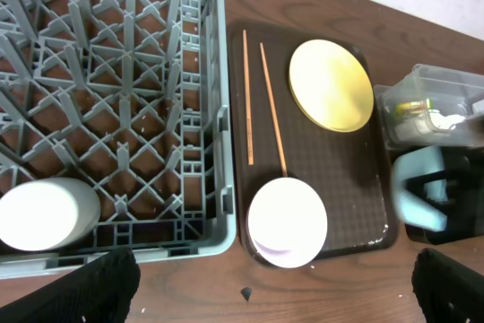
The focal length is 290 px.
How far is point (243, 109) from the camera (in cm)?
46.0
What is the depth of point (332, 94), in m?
0.541
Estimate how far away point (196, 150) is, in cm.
40.2
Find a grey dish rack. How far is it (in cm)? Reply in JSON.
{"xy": [107, 107], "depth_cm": 36.4}
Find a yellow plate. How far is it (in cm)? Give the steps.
Location: (330, 84)
Edge pixels: (302, 44), (358, 128)
Size in the image = sqrt((358 - 302)^2 + (128 - 44)^2) = 101 px
Physical size: about 18.5 cm
Depth = focal length * physical size / size in the image = 290 * 18.5 / 101 = 53.1 cm
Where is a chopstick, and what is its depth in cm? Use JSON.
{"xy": [268, 84], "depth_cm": 49.0}
